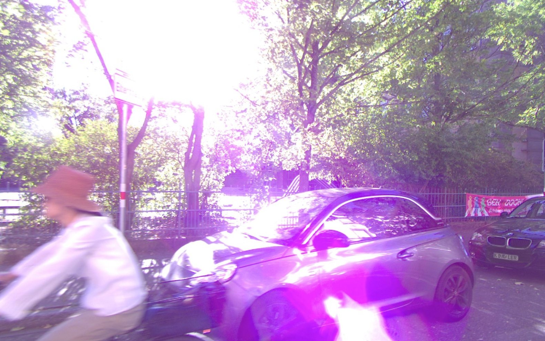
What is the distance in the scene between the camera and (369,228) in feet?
12.6

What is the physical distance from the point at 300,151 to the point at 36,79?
12.8 metres

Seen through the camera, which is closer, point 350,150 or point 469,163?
point 350,150

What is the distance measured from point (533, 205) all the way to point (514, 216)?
0.87 meters

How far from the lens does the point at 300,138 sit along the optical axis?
8.03 m

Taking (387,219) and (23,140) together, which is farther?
(23,140)

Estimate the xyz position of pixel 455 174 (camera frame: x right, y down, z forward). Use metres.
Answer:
(6.03, 0.13, 11.35)

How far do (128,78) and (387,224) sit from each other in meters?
3.95

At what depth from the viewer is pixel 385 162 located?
949 cm

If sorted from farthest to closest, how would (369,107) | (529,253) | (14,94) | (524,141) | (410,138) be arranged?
(524,141) > (14,94) > (369,107) > (410,138) > (529,253)

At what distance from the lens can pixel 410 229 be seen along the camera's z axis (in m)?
3.74

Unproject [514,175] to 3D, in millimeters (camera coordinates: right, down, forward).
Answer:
(8526, 180, 12191)

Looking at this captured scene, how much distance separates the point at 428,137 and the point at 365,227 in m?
6.43

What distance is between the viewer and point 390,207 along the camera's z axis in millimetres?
3851

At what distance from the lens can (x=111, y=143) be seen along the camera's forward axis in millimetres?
8561

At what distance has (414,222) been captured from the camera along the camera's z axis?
4.08 meters

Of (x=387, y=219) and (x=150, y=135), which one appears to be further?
(x=150, y=135)

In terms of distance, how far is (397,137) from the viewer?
9930 mm

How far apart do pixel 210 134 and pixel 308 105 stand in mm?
3373

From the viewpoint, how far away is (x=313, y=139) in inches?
322

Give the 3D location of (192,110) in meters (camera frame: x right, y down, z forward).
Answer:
(-1.80, -1.29, 7.62)

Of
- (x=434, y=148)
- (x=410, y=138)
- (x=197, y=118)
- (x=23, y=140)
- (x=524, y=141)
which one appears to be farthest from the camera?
(x=524, y=141)

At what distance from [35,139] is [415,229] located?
8.84 metres
